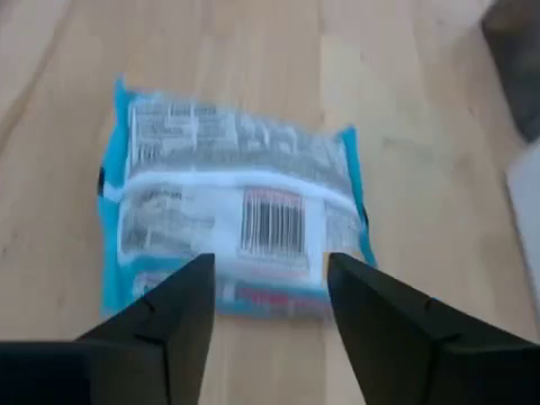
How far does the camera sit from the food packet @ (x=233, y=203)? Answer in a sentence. The depth is 15.6 cm.
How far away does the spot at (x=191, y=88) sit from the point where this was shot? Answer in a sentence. Its depth is about 24.5 cm.
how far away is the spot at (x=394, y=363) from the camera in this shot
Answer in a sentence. I'd say 7.2 cm.
